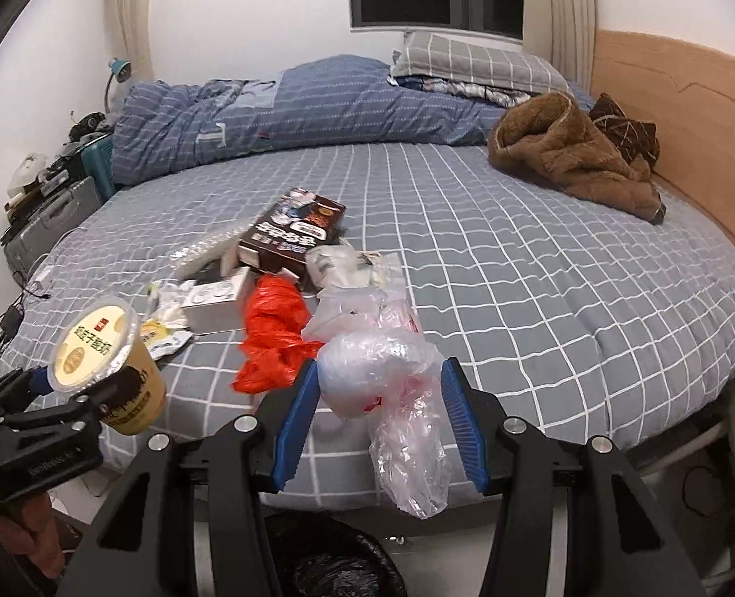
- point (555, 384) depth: 9.2 inches
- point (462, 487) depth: 8.2 inches
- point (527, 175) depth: 23.5 inches
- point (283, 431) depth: 3.0 inches
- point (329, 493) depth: 8.3 inches
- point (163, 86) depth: 29.7 inches
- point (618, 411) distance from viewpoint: 8.2 inches
